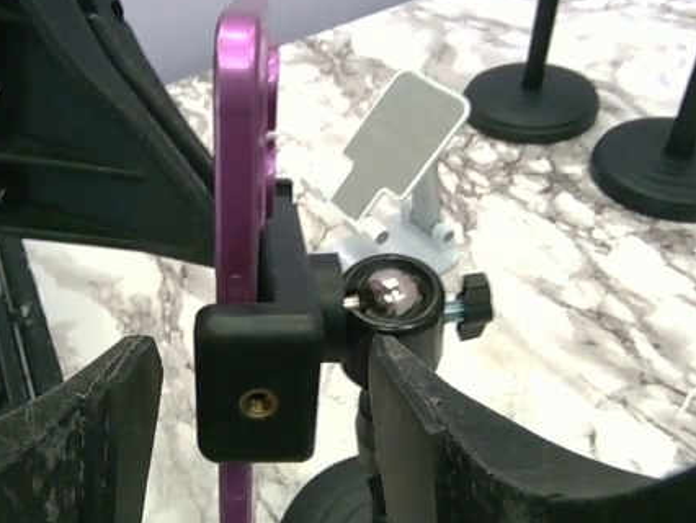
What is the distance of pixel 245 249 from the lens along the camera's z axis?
0.12m

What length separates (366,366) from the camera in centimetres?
16.1

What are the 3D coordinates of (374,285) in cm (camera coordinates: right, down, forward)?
(0.6, 0.6, 15.9)

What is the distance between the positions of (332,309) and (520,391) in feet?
0.82

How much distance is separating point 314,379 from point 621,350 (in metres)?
0.31

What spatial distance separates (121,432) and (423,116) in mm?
301

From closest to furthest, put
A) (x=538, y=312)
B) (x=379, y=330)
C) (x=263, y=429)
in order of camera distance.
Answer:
(x=263, y=429), (x=379, y=330), (x=538, y=312)

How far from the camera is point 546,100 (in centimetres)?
54.9

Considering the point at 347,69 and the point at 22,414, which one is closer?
the point at 22,414

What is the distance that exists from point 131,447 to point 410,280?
0.254 ft

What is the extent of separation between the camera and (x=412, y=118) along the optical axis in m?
0.38

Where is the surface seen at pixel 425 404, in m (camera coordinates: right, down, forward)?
(0.012, 0.022, 0.100)

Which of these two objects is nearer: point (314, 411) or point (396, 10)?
point (314, 411)

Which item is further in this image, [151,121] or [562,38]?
[562,38]

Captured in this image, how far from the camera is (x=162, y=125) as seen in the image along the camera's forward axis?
0.19m

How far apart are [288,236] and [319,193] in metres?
0.36

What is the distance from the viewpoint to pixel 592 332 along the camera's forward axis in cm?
39.5

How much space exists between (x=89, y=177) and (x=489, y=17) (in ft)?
2.05

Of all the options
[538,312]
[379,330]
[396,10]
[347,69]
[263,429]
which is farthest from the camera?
[396,10]

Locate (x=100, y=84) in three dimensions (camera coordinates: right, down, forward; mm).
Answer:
(-67, -48, 168)

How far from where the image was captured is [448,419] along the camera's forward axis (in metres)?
0.09

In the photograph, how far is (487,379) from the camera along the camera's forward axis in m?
0.38

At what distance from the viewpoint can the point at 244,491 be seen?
0.14 meters
